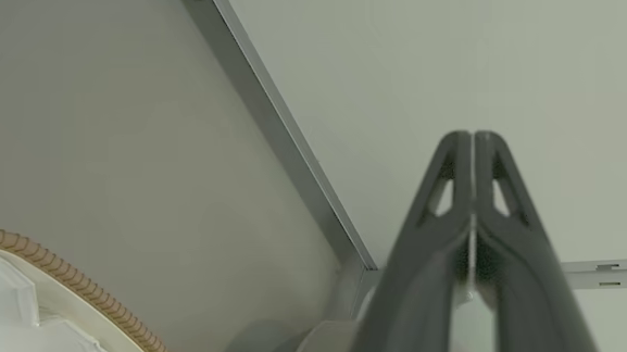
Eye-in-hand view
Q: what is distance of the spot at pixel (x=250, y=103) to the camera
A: about 87.7 centimetres
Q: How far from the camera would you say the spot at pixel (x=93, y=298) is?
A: about 43.2 centimetres
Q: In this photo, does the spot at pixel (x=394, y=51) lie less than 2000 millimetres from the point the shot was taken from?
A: yes
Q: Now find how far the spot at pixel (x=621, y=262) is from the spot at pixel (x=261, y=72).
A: about 62.5 centimetres
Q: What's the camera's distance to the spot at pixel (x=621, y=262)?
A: about 76.4 centimetres
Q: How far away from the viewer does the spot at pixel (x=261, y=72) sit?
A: about 75.7 centimetres
